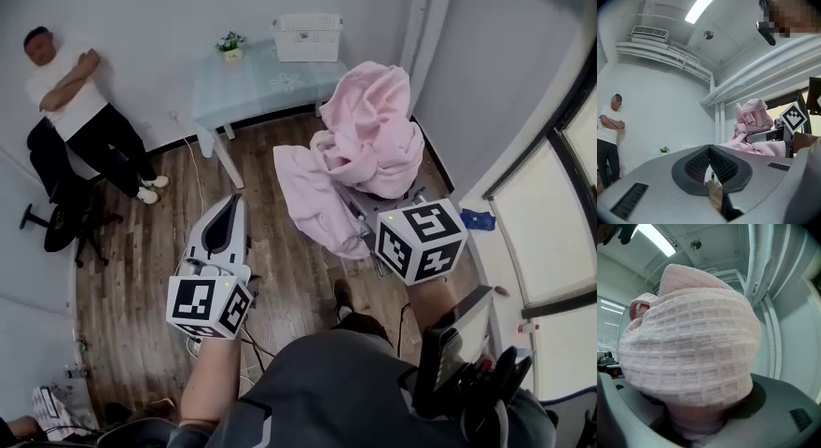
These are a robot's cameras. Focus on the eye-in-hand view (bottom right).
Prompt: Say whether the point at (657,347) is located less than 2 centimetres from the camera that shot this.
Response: no

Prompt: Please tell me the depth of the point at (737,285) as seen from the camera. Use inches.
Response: 54.2 inches

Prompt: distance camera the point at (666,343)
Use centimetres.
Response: 6.0 centimetres

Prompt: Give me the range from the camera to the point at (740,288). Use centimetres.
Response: 135.2 centimetres

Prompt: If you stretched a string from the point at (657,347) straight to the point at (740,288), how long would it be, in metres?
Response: 1.933 metres

